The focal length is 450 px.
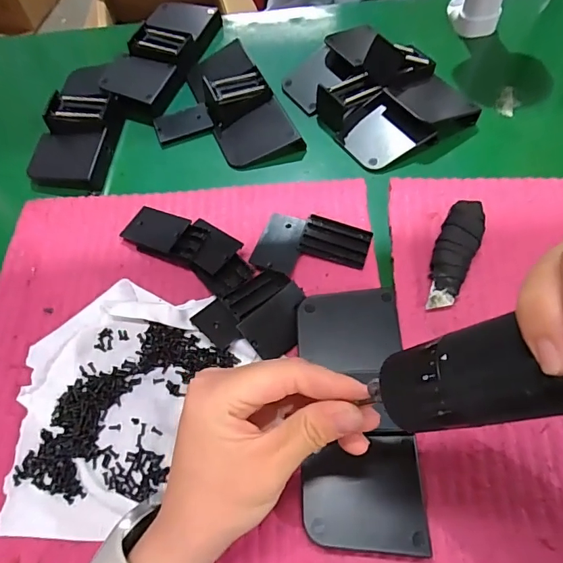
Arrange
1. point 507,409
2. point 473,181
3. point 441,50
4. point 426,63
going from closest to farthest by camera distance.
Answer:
point 507,409 → point 473,181 → point 426,63 → point 441,50

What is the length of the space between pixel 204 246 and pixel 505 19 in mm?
498

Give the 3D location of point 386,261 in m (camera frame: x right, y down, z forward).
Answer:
(0.085, -0.016, 0.364)

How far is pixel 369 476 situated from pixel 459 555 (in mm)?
66

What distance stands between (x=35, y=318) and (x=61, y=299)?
0.024 m

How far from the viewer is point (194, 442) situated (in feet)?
0.682

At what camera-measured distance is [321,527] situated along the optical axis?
0.258 m

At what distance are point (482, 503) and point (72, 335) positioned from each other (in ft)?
0.995

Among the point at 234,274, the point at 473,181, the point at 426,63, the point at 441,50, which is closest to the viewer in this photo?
the point at 234,274

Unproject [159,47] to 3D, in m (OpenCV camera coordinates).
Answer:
(-0.129, -0.247, 0.473)

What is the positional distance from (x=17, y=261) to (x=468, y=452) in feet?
1.246

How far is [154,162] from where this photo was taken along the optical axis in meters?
0.437

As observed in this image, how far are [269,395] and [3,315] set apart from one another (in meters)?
0.262

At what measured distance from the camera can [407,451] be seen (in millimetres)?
278

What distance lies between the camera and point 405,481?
27.0 cm

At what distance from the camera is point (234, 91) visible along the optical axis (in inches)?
17.26

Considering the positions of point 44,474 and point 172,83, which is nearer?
point 44,474

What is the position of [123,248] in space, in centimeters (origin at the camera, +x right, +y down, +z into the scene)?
(-13.5, -2.8, 38.3)

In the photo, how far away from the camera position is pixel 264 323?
0.323 metres

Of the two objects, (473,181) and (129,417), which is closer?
(129,417)

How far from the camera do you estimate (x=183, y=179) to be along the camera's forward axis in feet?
1.392

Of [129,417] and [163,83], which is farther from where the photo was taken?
[163,83]

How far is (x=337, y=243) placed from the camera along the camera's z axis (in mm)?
361
